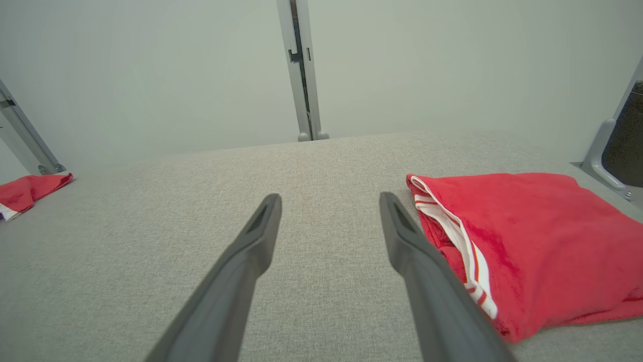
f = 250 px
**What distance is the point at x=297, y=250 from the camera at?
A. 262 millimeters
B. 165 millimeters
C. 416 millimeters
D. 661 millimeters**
A. 262 millimeters

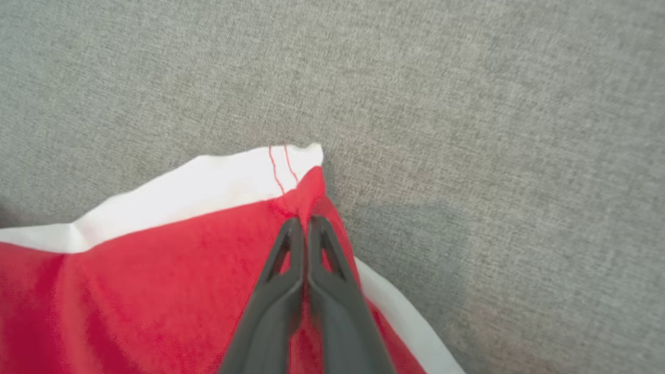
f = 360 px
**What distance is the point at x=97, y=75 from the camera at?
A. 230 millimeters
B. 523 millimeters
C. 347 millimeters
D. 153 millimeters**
D. 153 millimeters

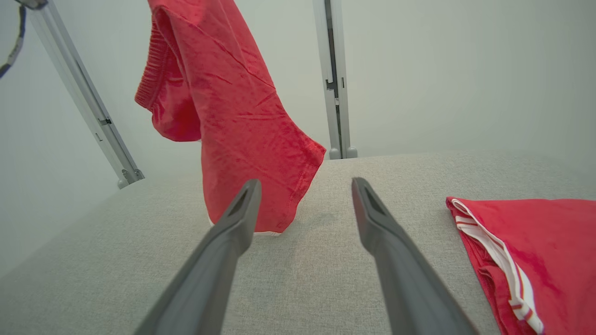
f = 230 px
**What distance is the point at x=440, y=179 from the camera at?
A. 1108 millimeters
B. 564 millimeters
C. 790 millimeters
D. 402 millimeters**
D. 402 millimeters

